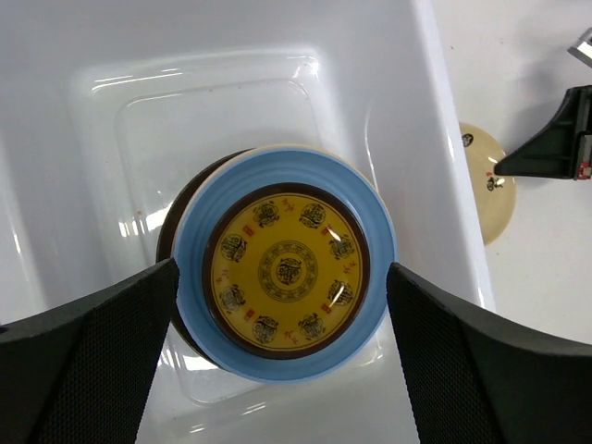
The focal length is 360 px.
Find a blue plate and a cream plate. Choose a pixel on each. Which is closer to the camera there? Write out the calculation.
Blue plate: pixel (381, 242), depth ≈ 34.2 cm
Cream plate: pixel (484, 189), depth ≈ 45.7 cm
Comparison: 34.2 < 45.7
Closer: blue plate
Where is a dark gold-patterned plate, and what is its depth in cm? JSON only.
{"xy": [289, 270], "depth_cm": 32.0}
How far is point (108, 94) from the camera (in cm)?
33.8
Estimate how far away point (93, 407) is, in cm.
8.8
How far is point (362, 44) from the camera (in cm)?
33.6
